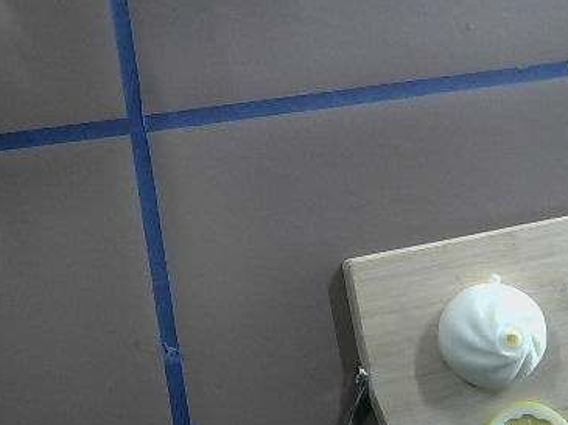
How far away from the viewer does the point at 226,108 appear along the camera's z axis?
439 mm

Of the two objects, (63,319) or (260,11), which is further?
(260,11)

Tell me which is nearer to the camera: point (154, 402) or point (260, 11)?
point (154, 402)

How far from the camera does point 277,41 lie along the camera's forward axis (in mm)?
447

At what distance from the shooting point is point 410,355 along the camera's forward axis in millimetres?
424

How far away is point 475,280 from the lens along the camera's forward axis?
433 millimetres

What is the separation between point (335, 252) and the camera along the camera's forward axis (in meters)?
0.438

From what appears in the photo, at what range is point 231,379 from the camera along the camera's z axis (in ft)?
1.383

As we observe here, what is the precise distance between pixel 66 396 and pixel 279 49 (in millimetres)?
242

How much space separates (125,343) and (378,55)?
0.231m

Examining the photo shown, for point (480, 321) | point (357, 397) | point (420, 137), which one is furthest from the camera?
point (420, 137)

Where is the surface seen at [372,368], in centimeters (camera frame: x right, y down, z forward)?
(5.2, 9.1, 42.0)

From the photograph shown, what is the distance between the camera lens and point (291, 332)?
0.429m

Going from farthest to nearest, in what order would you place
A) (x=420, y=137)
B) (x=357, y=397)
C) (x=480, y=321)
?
(x=420, y=137) > (x=357, y=397) > (x=480, y=321)

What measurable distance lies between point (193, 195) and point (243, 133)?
0.048 m

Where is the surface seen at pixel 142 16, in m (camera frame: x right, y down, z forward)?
(-0.084, -0.116, 0.438)

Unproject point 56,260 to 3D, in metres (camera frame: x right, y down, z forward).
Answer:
(-0.133, 0.028, 0.416)

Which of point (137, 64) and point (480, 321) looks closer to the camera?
point (480, 321)

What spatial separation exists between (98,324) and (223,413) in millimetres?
90

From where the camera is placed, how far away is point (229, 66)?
442 mm

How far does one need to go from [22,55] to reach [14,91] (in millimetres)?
22

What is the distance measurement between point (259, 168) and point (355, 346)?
121mm

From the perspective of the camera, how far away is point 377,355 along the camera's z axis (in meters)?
0.421
